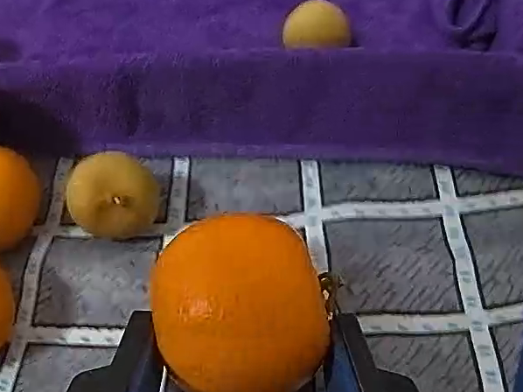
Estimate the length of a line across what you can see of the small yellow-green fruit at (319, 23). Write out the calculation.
Real span ≈ 2.5 cm
Opposite edges: (283, 24), (349, 23)
Span in pixels = √((349 − 283)² + (24 − 23)²) = 66 px
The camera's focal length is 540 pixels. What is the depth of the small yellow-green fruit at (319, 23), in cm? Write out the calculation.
Distance from the camera = focal length × real span / span in pixels = 540 × 2.5 / 66 = 20.5 cm
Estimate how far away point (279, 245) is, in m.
0.108
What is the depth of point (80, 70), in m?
0.161
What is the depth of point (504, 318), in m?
0.127
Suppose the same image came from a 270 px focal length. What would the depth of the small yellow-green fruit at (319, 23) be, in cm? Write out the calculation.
Distance from the camera = focal length × real span / span in pixels = 270 × 2.5 / 66 = 10.2 cm
